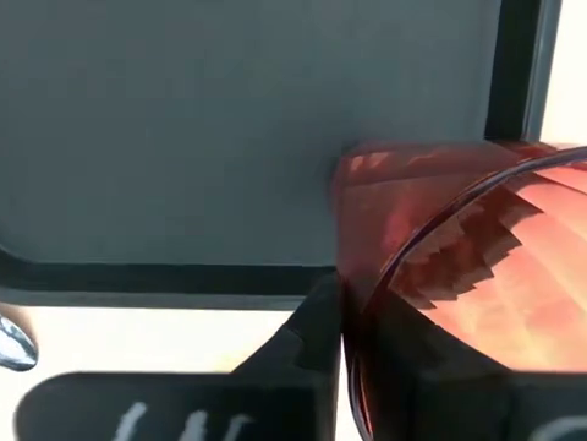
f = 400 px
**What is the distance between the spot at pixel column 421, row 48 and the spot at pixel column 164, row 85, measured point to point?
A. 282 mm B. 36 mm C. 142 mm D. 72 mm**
C

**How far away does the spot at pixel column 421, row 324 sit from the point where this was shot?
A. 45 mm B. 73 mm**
B

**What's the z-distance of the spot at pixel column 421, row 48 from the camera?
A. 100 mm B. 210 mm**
B

